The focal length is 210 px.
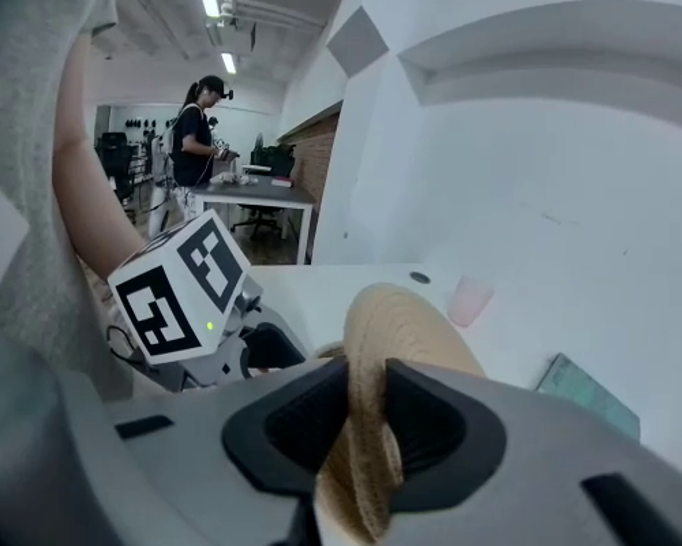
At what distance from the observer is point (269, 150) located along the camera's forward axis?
3.189 meters

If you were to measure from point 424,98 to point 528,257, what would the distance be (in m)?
0.700

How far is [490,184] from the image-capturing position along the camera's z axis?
437mm

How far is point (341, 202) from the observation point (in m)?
0.864

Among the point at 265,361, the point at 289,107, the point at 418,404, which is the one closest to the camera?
the point at 418,404

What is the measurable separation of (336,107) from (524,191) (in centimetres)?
140.1

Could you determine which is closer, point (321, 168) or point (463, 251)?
point (463, 251)

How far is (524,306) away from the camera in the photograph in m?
0.376

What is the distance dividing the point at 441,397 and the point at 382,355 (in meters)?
0.046

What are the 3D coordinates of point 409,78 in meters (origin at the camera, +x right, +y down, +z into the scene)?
(0.242, -0.735, 0.557)

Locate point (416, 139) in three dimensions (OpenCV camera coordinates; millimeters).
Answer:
(287, -520, 672)

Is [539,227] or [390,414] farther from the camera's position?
[539,227]

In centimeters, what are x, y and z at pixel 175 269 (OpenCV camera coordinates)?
(-8.6, 0.0, 9.3)

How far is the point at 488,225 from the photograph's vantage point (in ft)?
1.490

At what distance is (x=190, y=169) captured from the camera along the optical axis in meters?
1.177

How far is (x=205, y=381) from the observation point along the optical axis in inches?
4.62

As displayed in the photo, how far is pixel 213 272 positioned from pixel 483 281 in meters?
0.585

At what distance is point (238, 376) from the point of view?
0.141 meters

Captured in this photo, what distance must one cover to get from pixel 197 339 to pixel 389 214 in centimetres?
84.3

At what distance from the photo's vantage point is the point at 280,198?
131.3 centimetres

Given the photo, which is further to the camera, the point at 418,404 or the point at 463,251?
the point at 463,251

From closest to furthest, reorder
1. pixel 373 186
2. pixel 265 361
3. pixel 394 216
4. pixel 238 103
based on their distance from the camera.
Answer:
pixel 265 361, pixel 373 186, pixel 394 216, pixel 238 103

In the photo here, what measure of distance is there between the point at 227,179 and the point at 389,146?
1317 mm
